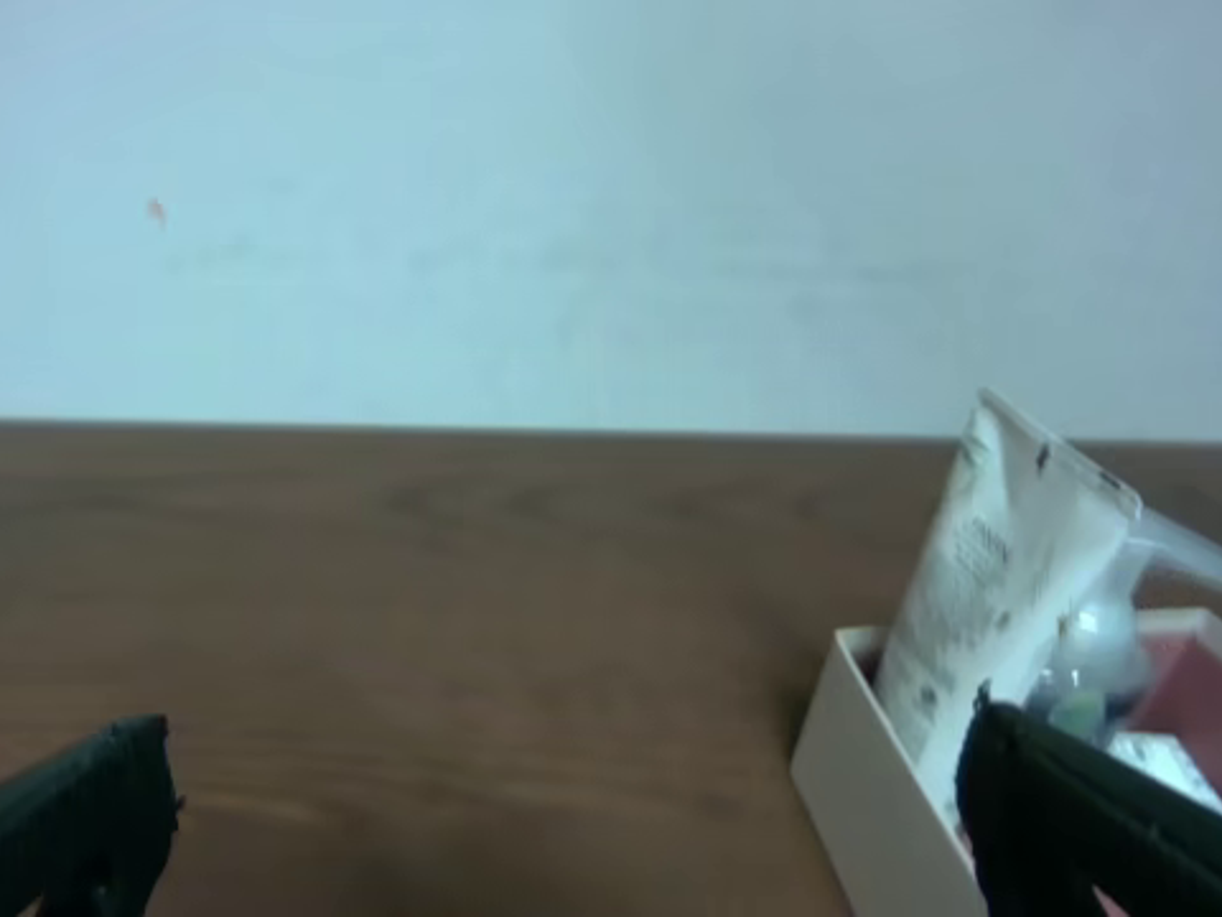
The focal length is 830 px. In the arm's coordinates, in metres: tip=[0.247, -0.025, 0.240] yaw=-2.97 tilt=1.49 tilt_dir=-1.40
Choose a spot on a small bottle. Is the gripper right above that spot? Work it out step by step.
Small bottle: pixel (1090, 689)
Going straight down, the gripper lands: below the image
Error right in the image ≈ 0.228 m
Error up in the image ≈ 0.170 m
Image right, in the arm's axes = (cos(yaw), sin(yaw)) = (cos(-2.97), sin(-2.97)) = (-0.985, -0.171)
Image up, in the arm's axes = (-sin(yaw), cos(yaw)) = (0.171, -0.985)
Move = error right × image right + error up × image up = 0.228 × (-0.985, -0.171) + 0.170 × (0.171, -0.985) = (-0.196, -0.206) m
New position = tip + move = (0.247, -0.025) + (-0.196, -0.206) = (0.051, -0.231) m
Distance to move = √((-0.196)² + (-0.206)²) = 0.284 m
Lined up (within 0.02 m)? 0.284 ≥ 0.02, so no
